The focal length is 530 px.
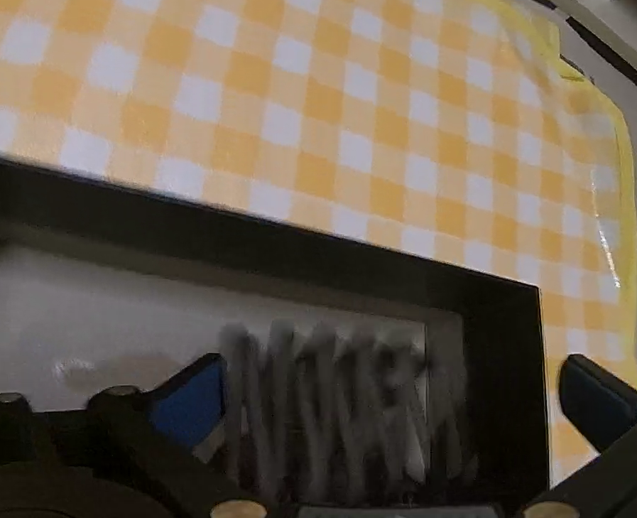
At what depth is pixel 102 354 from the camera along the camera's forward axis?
16.9 cm

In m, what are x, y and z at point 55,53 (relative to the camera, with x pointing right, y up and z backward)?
(-0.105, 0.077, -0.179)

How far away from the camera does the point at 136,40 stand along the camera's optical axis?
197 mm

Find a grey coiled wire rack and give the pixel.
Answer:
[340, 400]

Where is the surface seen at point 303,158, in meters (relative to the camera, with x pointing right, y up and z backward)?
(-0.007, 0.043, -0.230)

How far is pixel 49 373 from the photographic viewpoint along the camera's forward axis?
0.519 feet

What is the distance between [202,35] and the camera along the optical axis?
0.214 meters

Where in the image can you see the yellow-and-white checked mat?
(182, 1)

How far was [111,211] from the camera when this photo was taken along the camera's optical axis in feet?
0.450

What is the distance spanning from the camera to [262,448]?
0.588ft

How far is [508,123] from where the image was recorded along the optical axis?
295 mm

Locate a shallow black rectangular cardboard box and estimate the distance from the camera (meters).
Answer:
(509, 328), 0.196 meters

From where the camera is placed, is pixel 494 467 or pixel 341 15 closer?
pixel 494 467

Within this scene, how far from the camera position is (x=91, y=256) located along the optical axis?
17.0cm

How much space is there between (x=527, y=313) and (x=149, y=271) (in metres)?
0.140

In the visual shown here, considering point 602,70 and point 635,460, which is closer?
point 635,460

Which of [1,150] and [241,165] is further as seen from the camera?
[241,165]

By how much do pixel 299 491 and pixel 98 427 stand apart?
0.105 m

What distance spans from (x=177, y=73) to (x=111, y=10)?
41 millimetres

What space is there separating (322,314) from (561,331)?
154 mm
